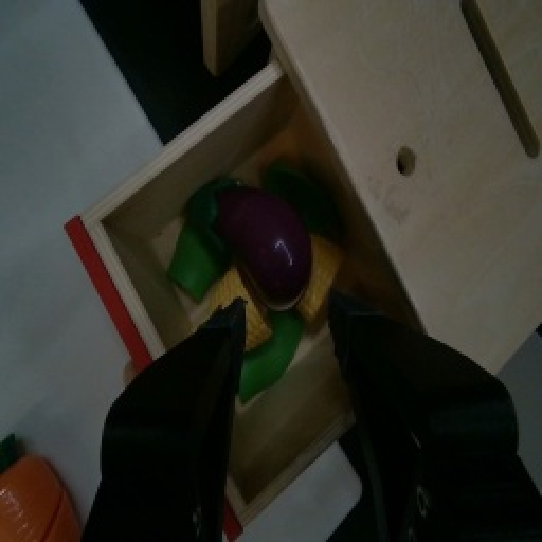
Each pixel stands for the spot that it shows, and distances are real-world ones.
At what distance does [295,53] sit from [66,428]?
0.657 feet

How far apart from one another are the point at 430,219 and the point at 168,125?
168mm

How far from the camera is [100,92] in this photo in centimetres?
21.0

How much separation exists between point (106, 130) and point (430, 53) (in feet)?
0.610

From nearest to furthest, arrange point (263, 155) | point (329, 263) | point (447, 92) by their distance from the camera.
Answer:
point (447, 92) → point (329, 263) → point (263, 155)

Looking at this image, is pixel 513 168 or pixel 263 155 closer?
pixel 513 168

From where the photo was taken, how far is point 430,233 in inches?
5.27

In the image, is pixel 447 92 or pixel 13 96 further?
pixel 13 96

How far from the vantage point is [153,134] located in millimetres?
214

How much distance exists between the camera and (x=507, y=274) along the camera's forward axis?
13.9 cm

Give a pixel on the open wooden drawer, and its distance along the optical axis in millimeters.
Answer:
[149,223], 176 millimeters

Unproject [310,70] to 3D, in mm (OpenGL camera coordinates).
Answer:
(14, 57, -127)

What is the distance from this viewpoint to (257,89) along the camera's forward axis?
0.443ft

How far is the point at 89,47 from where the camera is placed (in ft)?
0.690

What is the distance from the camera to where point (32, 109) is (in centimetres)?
20.3

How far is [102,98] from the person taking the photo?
210 millimetres

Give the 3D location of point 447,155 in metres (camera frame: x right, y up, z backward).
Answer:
(0.072, 0.035, -0.137)

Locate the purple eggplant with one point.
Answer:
(272,238)
